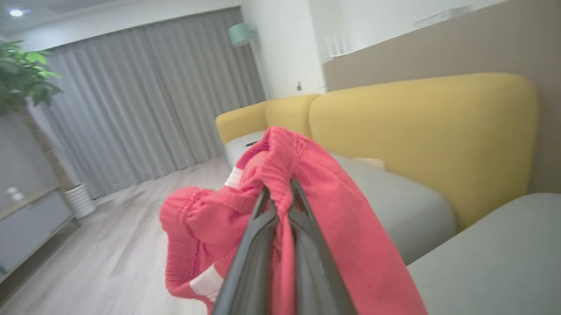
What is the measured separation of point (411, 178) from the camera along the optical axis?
0.878 m

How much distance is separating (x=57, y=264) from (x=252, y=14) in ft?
11.279

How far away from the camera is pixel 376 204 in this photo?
72.1 cm

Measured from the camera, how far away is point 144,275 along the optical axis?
4.087 ft

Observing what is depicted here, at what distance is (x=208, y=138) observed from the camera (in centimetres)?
354.5

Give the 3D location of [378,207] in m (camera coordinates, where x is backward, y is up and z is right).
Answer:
(-0.707, -0.135, 0.326)

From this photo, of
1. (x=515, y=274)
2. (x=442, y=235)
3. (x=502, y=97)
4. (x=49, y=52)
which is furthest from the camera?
(x=49, y=52)

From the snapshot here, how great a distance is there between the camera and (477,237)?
19.23 inches

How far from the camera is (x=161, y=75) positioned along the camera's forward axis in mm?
3114

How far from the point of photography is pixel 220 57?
3.311 metres

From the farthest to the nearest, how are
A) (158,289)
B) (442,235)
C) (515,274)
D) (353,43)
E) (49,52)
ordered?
(49,52)
(353,43)
(158,289)
(442,235)
(515,274)

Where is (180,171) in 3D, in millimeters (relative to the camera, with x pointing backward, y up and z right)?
(-3335, -72, -1556)

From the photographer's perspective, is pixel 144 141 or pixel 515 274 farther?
pixel 144 141

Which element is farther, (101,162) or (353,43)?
(101,162)

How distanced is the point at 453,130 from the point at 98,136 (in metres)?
3.989

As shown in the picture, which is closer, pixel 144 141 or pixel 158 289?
pixel 158 289

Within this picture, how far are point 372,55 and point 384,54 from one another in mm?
98

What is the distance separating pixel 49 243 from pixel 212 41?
126.92 inches

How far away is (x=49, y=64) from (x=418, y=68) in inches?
163.96

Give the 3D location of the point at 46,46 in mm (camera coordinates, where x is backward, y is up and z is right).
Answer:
(-2566, 1563, -3032)

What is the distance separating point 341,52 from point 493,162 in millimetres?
1497

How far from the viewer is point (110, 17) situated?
2.725 meters

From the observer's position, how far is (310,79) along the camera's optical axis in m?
2.025
